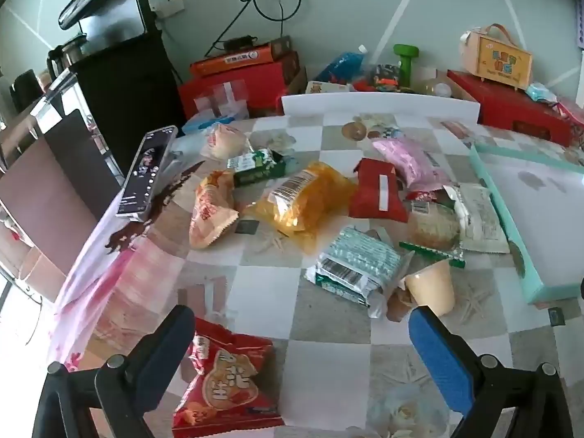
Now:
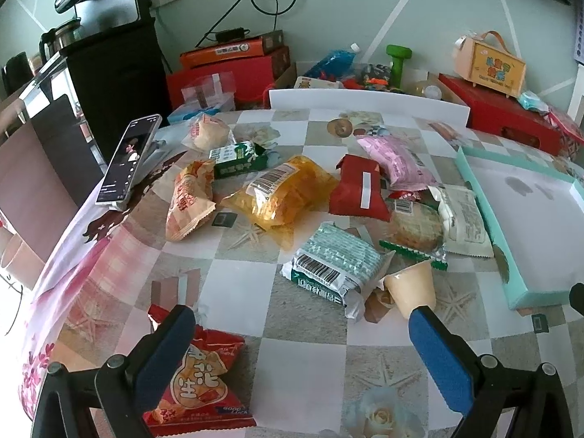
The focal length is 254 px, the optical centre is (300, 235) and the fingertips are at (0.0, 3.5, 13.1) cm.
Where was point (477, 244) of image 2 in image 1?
[493, 241]
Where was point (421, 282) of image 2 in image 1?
[440, 281]
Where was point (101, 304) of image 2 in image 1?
[128, 312]
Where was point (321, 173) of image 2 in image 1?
[339, 178]
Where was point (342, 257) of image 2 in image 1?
[364, 260]
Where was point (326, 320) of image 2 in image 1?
[351, 320]
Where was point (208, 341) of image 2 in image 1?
[238, 345]
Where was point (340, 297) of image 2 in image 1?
[363, 298]
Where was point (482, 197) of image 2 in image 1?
[496, 194]
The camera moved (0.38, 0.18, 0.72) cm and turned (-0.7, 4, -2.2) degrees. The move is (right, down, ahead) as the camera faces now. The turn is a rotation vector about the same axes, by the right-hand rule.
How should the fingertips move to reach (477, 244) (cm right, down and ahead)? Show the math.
Match in image 1: (493, 241)
Lens distortion: too large to triangulate
Depth ~ 20.5 cm
Right of the camera ~ 17.5 cm
Down from the camera ~ 0.9 cm
Offset = (right, down, depth) - fingertips = (17.5, 0.9, 20.5) - (0.0, 3.5, 13.1) = (17.5, -2.6, 7.4) cm
Between the fingers? no
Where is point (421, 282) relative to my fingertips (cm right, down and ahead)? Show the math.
Match in image 1: (440, 281)
Lens distortion: too large to triangulate
Depth ~ 16.3 cm
Right of the camera ~ 8.6 cm
Down from the camera ~ 3.3 cm
Offset = (right, down, depth) - fingertips = (8.6, 3.3, 16.3) - (0.0, 3.5, 13.1) = (8.6, -0.2, 3.2) cm
Between the fingers? no
